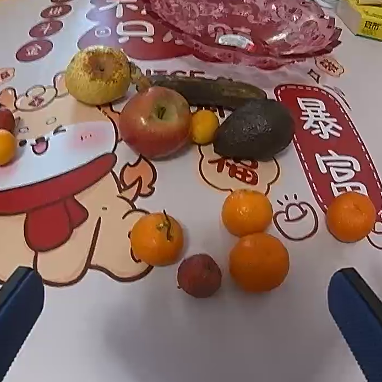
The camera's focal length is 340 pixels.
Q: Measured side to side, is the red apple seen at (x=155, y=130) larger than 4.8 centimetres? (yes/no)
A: Yes.
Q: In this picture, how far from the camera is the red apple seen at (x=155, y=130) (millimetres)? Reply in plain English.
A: The red apple seen at (x=155, y=130) lies at roughly 282 millimetres from the camera.
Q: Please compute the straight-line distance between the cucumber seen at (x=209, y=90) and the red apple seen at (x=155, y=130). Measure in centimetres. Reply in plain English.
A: The cucumber seen at (x=209, y=90) and the red apple seen at (x=155, y=130) sit about 9.7 centimetres from each other.
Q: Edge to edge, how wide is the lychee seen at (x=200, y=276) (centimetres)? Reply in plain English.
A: Measured across, the lychee seen at (x=200, y=276) comes to 3.2 centimetres.
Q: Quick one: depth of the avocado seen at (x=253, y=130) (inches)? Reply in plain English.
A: The avocado seen at (x=253, y=130) sits 11.8 inches from the camera.
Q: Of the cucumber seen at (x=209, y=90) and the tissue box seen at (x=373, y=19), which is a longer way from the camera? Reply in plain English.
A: Out of the cucumber seen at (x=209, y=90) and the tissue box seen at (x=373, y=19), the one further from the camera is the tissue box.
